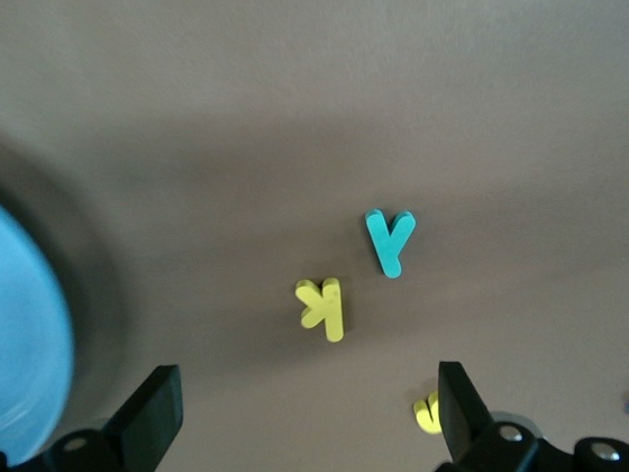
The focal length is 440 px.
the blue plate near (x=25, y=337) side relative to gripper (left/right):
left
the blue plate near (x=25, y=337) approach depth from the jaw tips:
5.3 centimetres
